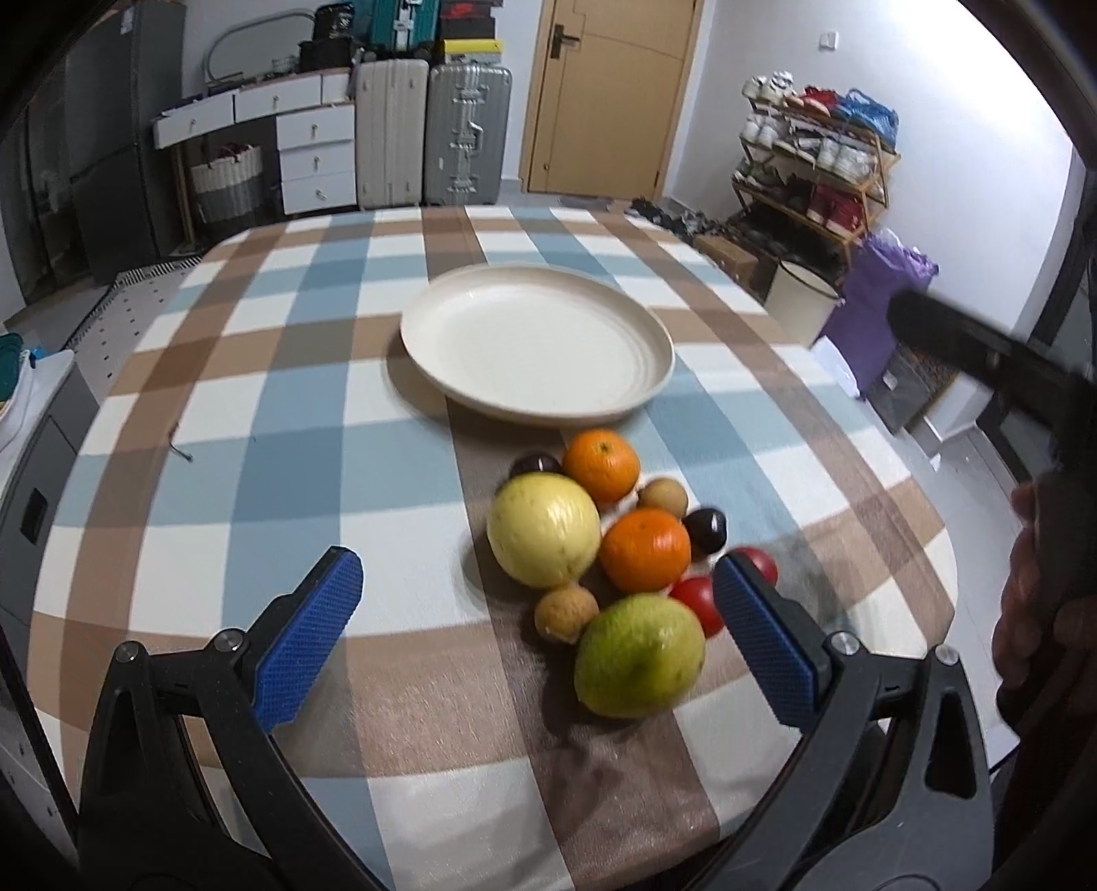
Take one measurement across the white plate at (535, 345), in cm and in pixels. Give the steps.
Actual size: about 19.3 cm
Opposite edges: (401, 325), (673, 363)
Size in pixels = sqrt((673 - 401)^2 + (363 - 325)^2) = 275 px
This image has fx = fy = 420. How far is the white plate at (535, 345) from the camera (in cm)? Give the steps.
Depth = focal length * actual size / size in pixels = 420 * 19.3 / 275 = 29.5 cm
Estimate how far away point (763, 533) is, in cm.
22.1
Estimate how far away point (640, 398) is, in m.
0.27
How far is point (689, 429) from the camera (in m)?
0.28
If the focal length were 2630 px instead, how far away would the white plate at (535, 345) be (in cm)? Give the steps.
Depth = focal length * actual size / size in pixels = 2630 * 19.3 / 275 = 184.6 cm
